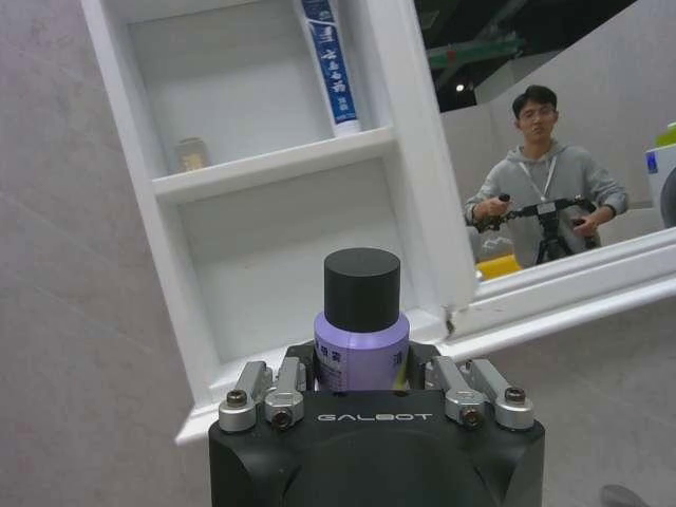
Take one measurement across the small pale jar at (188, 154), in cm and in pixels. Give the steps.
Actual size ≈ 3.1 cm
Edge pixels: (177, 157), (206, 151)
Size in the image = sqrt((206 - 177)^2 + (157 - 151)^2) = 30 px
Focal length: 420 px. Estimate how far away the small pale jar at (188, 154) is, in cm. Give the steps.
Depth = focal length * actual size / size in the image = 420 * 3.1 / 30 = 43.4 cm
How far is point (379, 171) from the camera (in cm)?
48.8
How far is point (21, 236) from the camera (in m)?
0.472
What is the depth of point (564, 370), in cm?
54.8
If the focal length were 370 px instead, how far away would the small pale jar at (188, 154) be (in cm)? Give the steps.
Depth = focal length * actual size / size in the image = 370 * 3.1 / 30 = 38.2 cm
